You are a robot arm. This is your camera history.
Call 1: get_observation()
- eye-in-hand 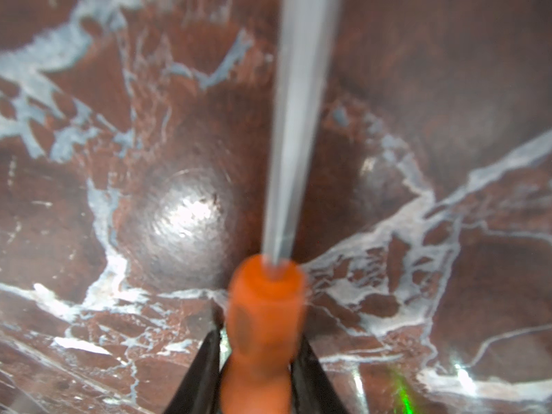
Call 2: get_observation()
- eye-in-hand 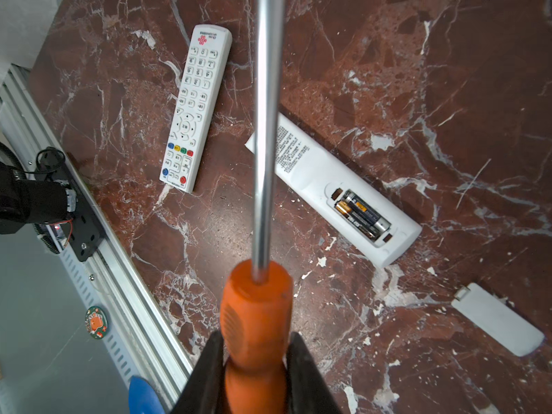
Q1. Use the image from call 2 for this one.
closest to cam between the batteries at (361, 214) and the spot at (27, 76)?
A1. the batteries at (361, 214)

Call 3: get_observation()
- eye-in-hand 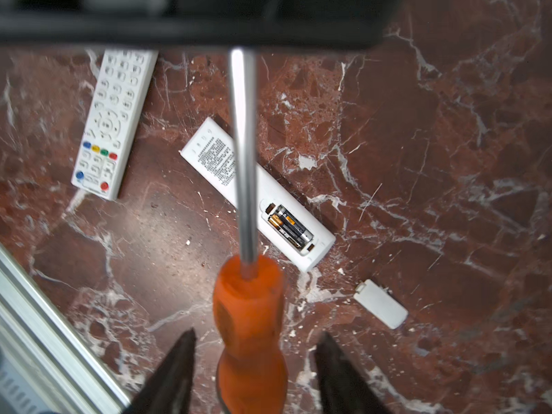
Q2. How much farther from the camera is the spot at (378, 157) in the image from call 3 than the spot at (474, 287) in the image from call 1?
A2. 18.5 centimetres

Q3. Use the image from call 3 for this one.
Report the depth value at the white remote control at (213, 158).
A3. approx. 23.9 centimetres

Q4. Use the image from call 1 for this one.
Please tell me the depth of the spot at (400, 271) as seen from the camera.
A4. approx. 7.5 centimetres

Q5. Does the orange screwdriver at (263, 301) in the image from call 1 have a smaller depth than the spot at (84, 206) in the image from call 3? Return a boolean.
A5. true

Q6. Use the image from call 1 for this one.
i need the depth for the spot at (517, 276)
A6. approx. 7.5 centimetres

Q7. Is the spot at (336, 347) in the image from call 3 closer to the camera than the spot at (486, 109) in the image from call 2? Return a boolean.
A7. true

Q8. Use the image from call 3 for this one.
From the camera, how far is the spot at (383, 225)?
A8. approx. 26.7 centimetres

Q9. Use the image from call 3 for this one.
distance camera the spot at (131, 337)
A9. approx. 26.6 centimetres

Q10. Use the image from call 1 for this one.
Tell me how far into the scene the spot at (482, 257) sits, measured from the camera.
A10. approx. 7.2 centimetres

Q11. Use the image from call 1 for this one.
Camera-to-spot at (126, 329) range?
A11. approx. 9.7 centimetres

